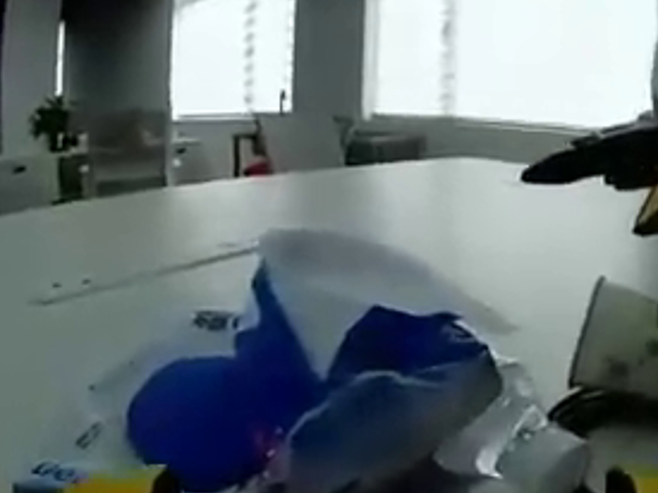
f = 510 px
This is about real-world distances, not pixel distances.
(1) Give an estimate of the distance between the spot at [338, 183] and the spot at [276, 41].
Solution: 2.88m
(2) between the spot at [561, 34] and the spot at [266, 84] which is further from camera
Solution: The spot at [266, 84]
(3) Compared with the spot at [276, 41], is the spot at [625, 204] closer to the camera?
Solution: Yep
